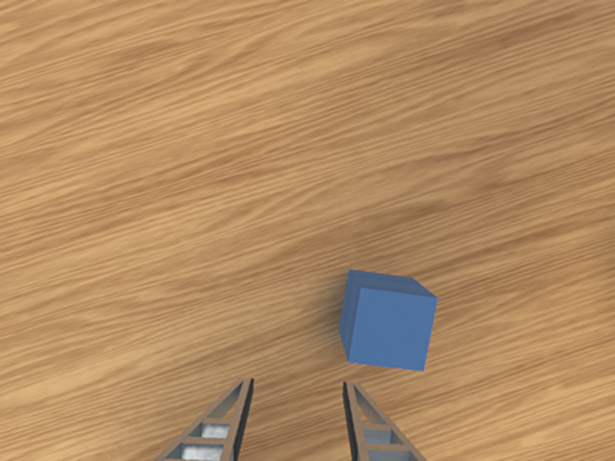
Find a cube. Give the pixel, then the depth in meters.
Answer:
(386,320), 0.190 meters

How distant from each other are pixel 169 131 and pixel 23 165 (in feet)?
0.282

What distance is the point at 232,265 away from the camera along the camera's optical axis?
0.224 m

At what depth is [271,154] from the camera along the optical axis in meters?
0.216

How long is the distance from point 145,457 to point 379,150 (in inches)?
9.65

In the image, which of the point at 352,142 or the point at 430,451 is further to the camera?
the point at 430,451

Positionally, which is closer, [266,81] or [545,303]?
[266,81]

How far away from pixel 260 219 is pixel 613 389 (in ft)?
0.850

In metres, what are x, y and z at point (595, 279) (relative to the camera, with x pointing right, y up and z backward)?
(0.183, -0.032, -0.234)

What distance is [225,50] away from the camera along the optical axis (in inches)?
8.17

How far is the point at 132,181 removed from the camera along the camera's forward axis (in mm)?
215

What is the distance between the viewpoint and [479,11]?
0.210 metres

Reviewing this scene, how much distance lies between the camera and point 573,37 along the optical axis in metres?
0.214

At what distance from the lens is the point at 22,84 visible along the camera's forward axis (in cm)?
20.6

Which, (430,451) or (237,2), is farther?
(430,451)

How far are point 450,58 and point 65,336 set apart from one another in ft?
0.932

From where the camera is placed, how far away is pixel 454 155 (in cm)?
22.0

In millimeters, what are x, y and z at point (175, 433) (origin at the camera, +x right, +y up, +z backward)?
(-85, -131, -237)
